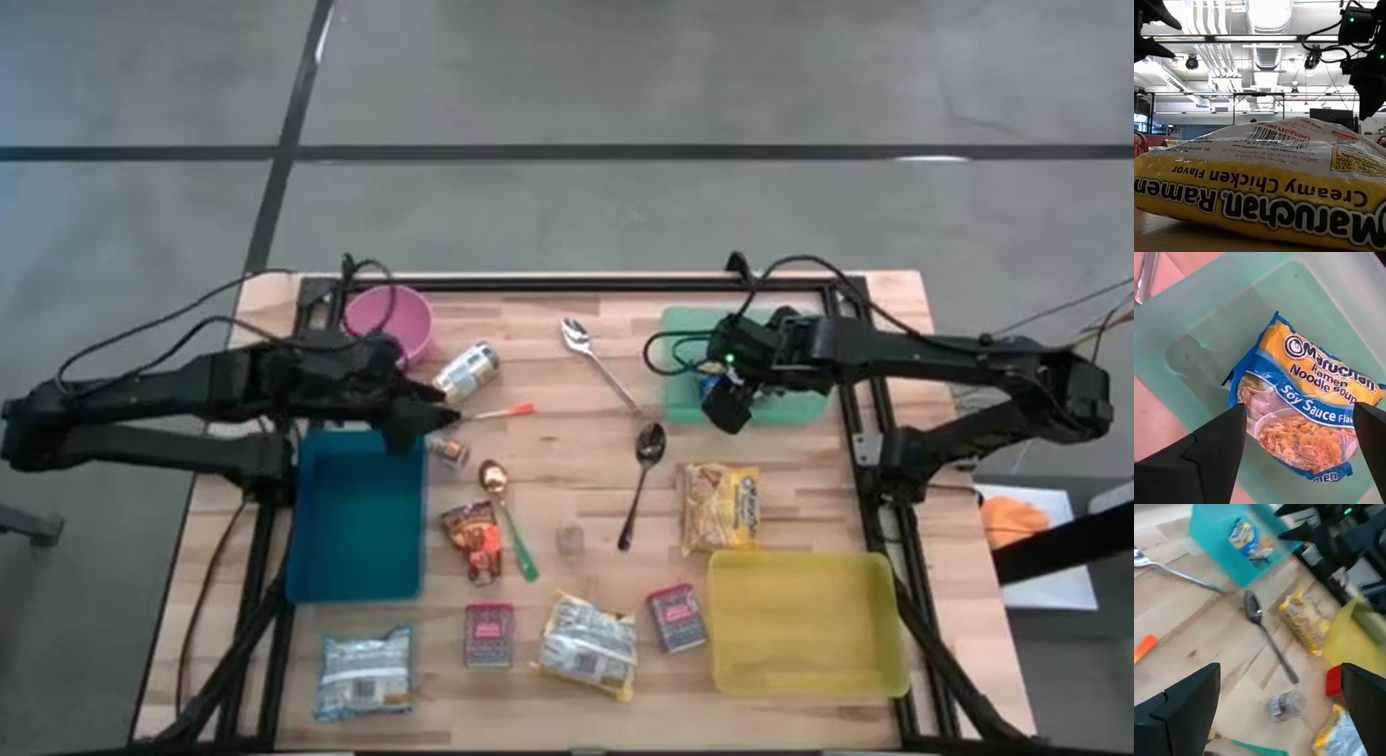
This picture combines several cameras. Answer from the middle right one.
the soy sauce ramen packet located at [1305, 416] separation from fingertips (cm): 7
